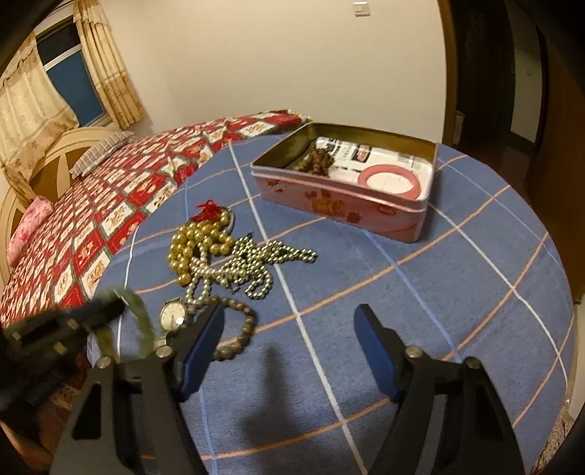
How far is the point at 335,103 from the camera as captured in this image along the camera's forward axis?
3.858ft

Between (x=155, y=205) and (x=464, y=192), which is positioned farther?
(x=155, y=205)

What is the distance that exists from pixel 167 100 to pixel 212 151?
212.0 cm

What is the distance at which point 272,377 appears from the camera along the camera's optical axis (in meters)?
0.14

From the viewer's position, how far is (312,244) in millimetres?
208

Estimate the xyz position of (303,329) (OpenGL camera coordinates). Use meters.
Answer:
(0.013, -0.058, -0.156)

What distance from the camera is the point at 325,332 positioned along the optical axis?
0.15m

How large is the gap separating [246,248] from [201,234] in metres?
0.05

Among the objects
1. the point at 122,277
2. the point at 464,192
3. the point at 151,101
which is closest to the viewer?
the point at 464,192

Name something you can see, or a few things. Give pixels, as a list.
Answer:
- pink ring-shaped bangle [389,181]

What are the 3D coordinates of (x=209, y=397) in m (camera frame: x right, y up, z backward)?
(-0.056, -0.109, -0.131)

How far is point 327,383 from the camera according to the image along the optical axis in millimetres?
125

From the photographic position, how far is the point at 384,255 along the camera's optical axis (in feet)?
0.60

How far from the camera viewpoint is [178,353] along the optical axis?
0.07m

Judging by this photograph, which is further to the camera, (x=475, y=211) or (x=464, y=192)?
(x=464, y=192)

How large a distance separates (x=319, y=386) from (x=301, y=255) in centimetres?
11.2

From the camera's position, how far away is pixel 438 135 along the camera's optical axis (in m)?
0.96

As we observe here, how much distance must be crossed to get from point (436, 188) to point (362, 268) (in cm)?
15.6
